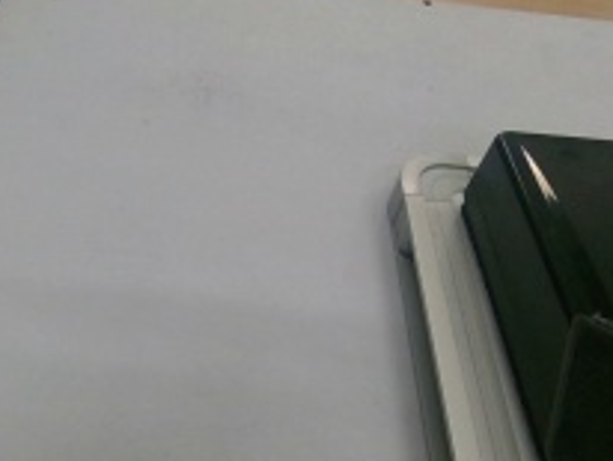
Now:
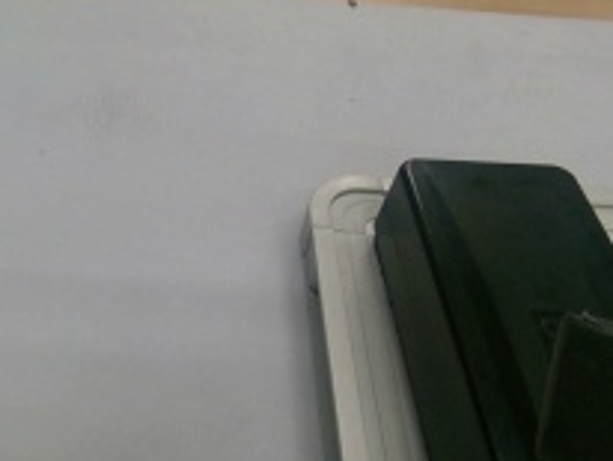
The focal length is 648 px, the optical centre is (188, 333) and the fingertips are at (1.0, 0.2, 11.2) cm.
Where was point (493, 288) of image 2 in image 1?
[587, 243]
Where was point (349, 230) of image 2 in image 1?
[438, 199]
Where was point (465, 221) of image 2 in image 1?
[558, 186]
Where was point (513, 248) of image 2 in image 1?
[604, 211]
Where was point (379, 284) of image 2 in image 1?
[468, 246]
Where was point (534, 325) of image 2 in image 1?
out of view
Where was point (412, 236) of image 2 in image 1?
[507, 198]
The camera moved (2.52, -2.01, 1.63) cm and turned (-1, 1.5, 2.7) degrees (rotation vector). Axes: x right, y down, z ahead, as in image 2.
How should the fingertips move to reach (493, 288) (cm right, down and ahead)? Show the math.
Same point in image 1: (587, 243)
Lens distortion: small
With the camera's turn undone = (587, 243) rotated by (1, -1.5, -2.7) degrees = (560, 215)
Shift in y = 215 - 288 = -73 px
Pixels from centre = 215 - 333 = -118 px
Depth = (focal length * move down - pixels from centre * move ahead) / shift = (648 * (-2.01) - (-118) * 1.63) / (-73) = (-1302.48 - (-192.34)) / (-73) = -1110.14 / (-73) = 15.2 cm
Right of the camera = (x - centre x) * depth / focal length = (493 - 188) * 15.2 / 648 = 7.2 cm
Down from the camera = (y - centre y) * depth / focal length = (288 - 333) * 15.2 / 648 = -1.1 cm
From the fingertips = (right, down, depth) - fingertips = (7.2, -1.1, 15.2) - (1.0, 0.2, 11.2) = (6.2, -1.3, 4.0) cm
Would the fingertips close on that exact spot? no
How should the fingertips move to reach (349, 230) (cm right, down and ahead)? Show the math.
Same point in image 1: (438, 199)
Lens distortion: small
With the camera's turn undone = (438, 199) rotated by (1, -1.5, -2.7) degrees = (413, 177)
Shift in x = 413 - 349 = 64 px
Pixels from centre = 413 - 188 = 225 px
Depth = (focal length * move right - pixels from centre * move ahead) / shift = (648 * 2.52 - 225 * 1.63) / 64 = (1632.96 - 366.75) / 64 = 1266.21 / 64 = 19.8 cm
Right of the camera = (x - centre x) * depth / focal length = (349 - 188) * 19.8 / 648 = 4.9 cm
Down from the camera = (y - centre y) * depth / focal length = (230 - 333) * 19.8 / 648 = -3.1 cm
From the fingertips = (right, down, depth) - fingertips = (4.9, -3.1, 19.8) - (1.0, 0.2, 11.2) = (3.9, -3.3, 8.6) cm
Would the fingertips close on that exact spot? no
